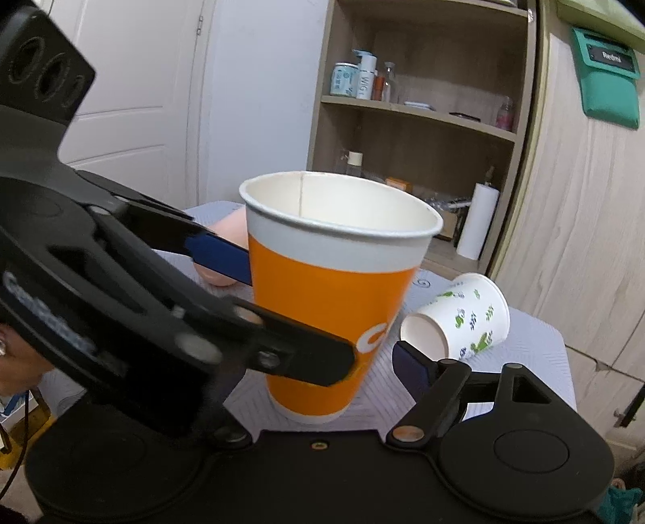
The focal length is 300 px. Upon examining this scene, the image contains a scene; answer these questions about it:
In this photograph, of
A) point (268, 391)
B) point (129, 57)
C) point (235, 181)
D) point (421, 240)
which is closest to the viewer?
point (421, 240)

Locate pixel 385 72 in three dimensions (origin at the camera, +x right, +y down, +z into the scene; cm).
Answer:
(19.8, -60.8, 71.0)

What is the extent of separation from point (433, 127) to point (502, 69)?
301 mm

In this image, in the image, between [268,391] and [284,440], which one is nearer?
[284,440]

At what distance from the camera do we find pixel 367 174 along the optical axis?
91.5cm

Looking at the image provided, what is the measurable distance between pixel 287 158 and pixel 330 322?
3.849 feet

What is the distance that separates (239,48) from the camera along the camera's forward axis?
1.043 meters

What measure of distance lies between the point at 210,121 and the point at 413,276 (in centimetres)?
153.2

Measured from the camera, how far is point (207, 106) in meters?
1.251

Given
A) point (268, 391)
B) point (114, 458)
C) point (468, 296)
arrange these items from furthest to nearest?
point (468, 296), point (268, 391), point (114, 458)

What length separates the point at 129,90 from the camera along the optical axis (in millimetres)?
885

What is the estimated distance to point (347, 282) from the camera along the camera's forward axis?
0.109 m

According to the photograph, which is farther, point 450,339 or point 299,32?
point 299,32

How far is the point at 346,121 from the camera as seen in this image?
784 millimetres

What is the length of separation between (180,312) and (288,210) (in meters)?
0.107

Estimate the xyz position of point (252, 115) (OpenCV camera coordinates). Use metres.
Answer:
(-0.291, -0.729, 1.163)

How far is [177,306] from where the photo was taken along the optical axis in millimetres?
62

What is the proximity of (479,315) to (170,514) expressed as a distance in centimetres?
23.6

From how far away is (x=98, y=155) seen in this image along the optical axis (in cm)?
91.3

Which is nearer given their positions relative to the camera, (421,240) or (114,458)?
(114,458)

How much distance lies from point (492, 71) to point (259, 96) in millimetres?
937

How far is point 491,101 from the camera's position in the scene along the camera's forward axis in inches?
25.17

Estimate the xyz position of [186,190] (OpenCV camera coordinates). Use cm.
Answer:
(-68.2, -46.2, 140.5)
